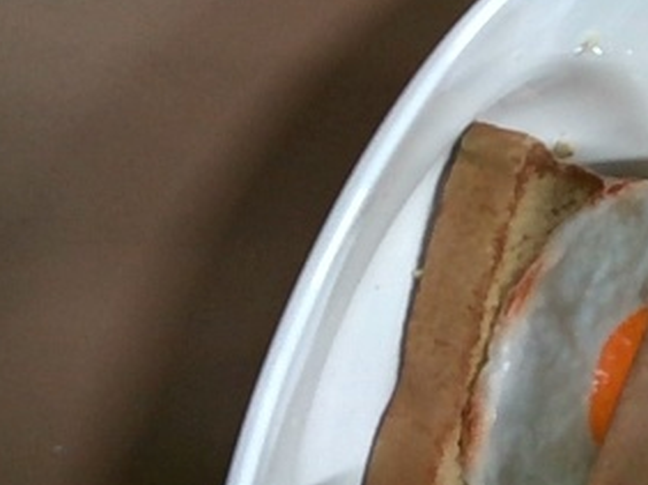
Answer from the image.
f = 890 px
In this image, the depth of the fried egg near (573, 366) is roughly 7 inches.
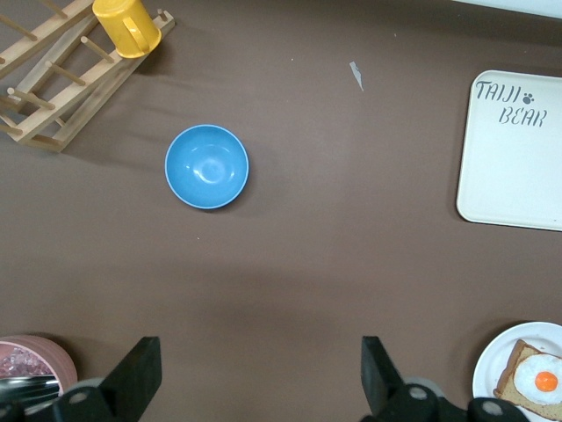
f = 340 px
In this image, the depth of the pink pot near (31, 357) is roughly 22 inches.
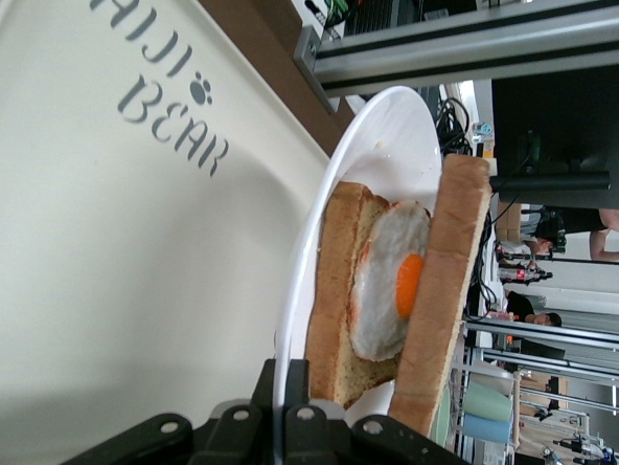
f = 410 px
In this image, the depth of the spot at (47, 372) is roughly 7 inches.
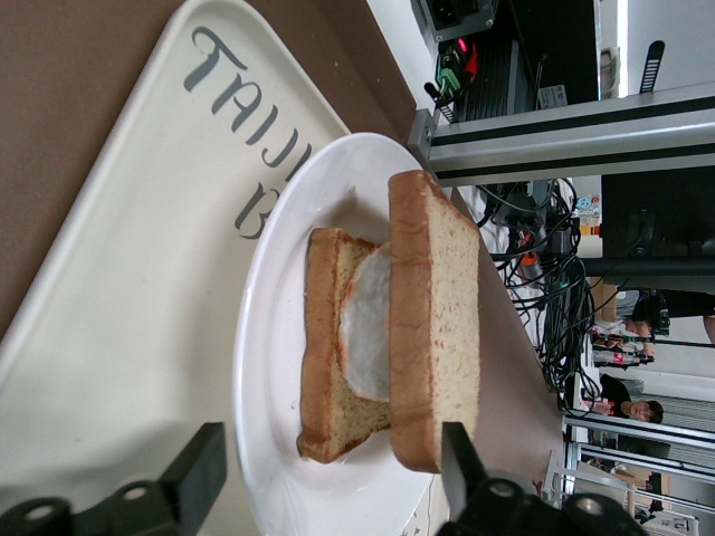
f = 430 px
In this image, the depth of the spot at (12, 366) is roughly 5 inches.
